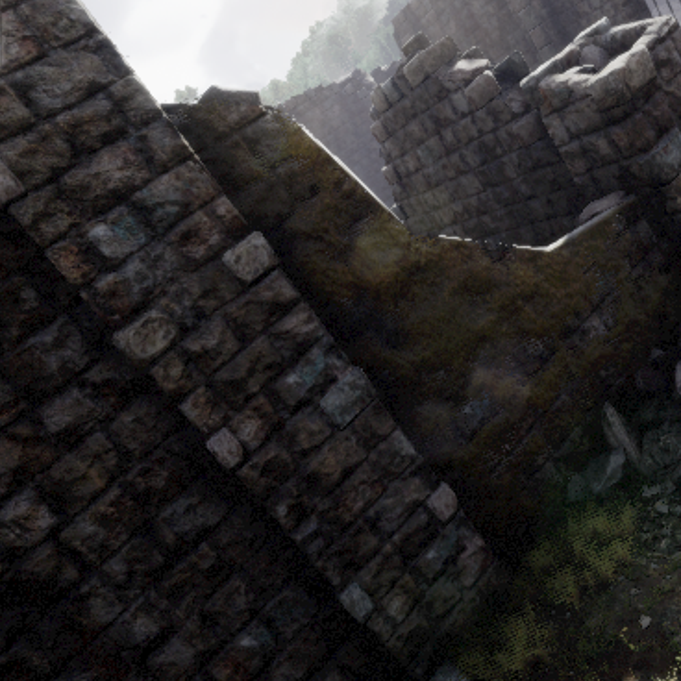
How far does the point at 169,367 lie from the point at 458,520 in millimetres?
2991

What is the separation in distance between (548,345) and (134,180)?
4.37 m

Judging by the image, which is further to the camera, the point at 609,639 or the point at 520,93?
the point at 520,93

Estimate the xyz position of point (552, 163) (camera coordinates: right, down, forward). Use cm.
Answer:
(310, -259, 815)

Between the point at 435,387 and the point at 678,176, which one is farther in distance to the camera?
the point at 678,176

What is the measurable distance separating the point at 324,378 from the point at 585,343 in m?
3.16

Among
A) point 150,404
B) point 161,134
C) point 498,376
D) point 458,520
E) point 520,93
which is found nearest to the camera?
point 161,134

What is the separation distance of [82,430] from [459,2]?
20.8 meters

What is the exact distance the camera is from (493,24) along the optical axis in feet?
64.1

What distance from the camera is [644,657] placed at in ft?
14.9

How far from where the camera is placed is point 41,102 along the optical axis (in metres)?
4.48

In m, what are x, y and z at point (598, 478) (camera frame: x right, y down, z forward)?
(2.86, 1.52, 6.28)

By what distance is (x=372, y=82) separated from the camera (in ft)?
93.7

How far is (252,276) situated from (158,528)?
2.16 m

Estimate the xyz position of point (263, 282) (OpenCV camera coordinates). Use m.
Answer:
(-0.60, -0.49, 5.02)

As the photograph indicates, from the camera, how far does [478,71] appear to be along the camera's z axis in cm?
838

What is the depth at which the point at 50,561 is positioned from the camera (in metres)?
4.94

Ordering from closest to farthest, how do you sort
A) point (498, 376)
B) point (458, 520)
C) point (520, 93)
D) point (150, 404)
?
point (150, 404)
point (458, 520)
point (498, 376)
point (520, 93)

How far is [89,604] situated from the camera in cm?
504

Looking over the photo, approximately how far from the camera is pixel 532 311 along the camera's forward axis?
6183 millimetres

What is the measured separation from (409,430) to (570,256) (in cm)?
269

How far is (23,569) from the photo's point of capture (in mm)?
4885
